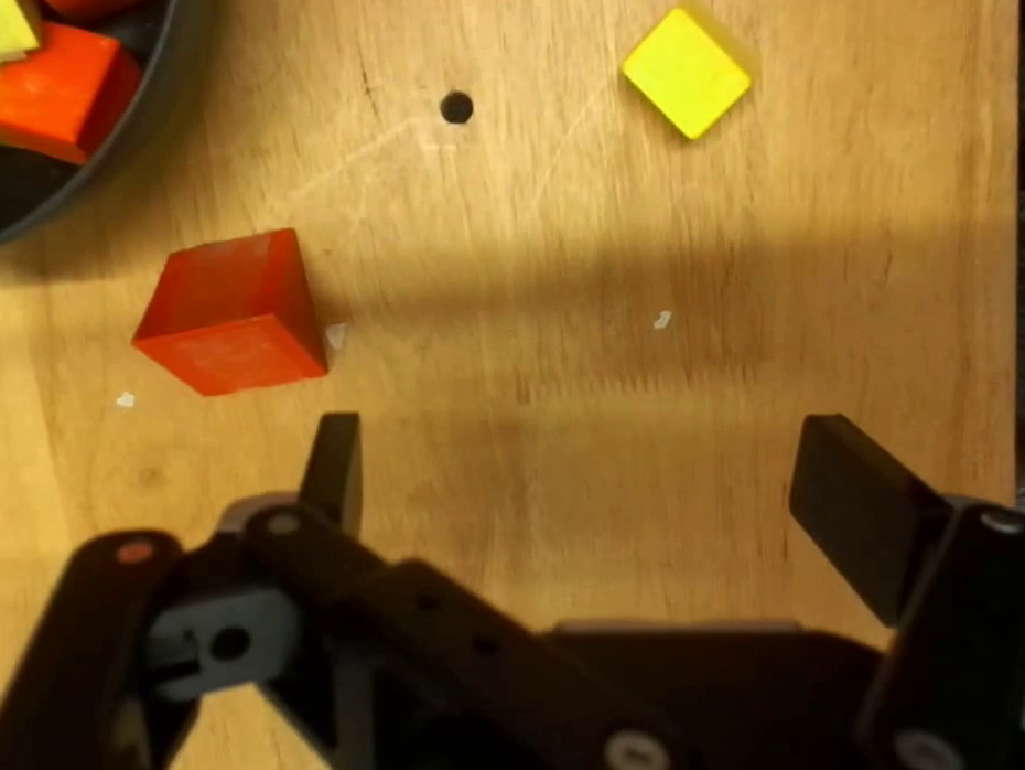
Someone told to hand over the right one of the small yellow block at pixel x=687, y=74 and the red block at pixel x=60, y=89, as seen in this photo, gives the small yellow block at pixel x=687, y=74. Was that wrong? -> no
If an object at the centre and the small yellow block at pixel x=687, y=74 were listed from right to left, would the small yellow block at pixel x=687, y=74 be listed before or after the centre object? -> before
